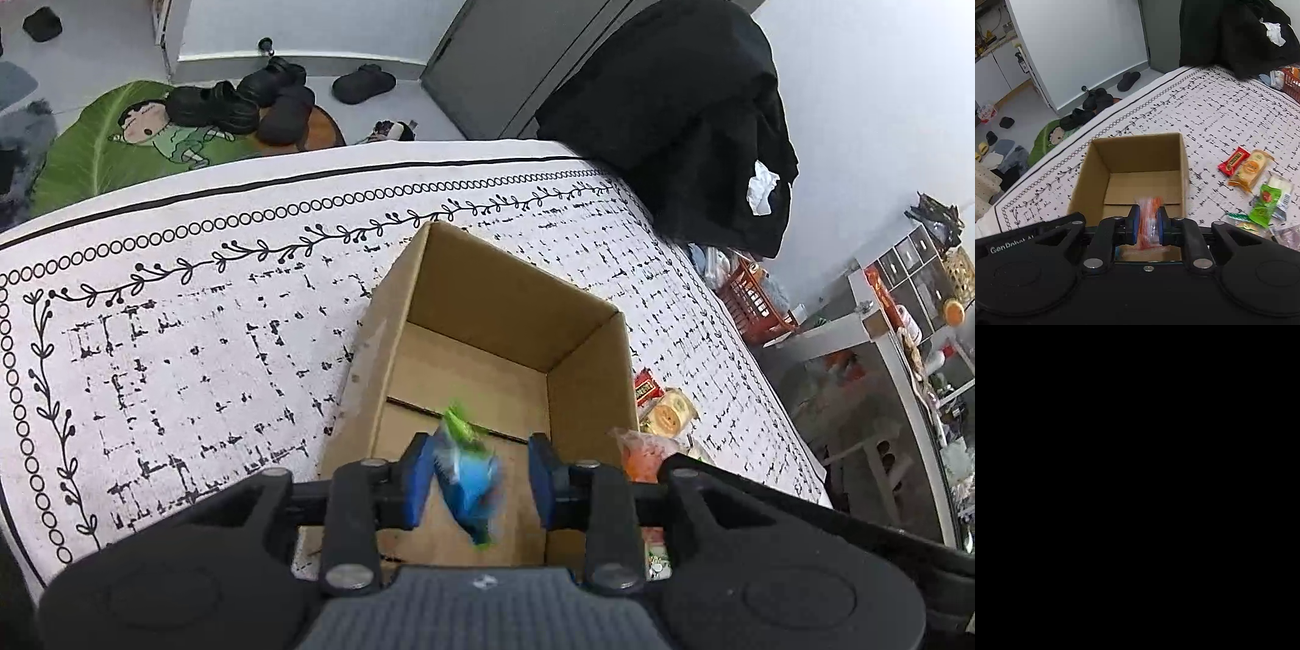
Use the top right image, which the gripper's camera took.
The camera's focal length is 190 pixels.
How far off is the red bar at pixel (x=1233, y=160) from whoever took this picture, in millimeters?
Approximately 318 millimeters
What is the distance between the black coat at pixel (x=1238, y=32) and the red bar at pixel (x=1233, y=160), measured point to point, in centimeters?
Approximately 41.4 centimeters
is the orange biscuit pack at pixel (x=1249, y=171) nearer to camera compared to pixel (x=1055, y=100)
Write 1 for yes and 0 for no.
1
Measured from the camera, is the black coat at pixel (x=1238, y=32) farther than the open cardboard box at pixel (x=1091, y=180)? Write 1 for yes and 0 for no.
1
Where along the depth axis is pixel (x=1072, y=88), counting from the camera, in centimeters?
Approximately 128.5 centimeters
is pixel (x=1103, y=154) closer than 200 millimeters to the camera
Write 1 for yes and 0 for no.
0
